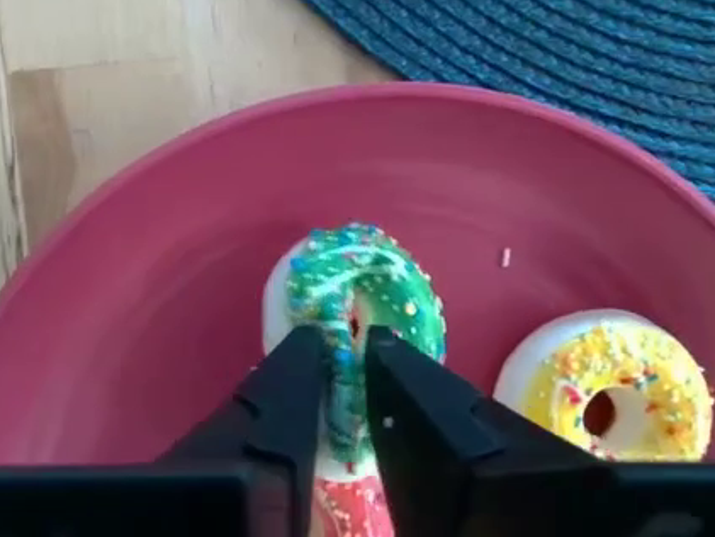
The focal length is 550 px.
Input: Which way would a fan aimed from the yellow donut seen at (607,390) at the green donut seen at (352,301) push the air, left or right as seen by the camera?
Options: right | left
Output: left
Input: Reading this image like a line of Arabic text, which would you reach first, the green donut seen at (352,301) or the yellow donut seen at (607,390)?
Options: the green donut | the yellow donut
Output: the yellow donut
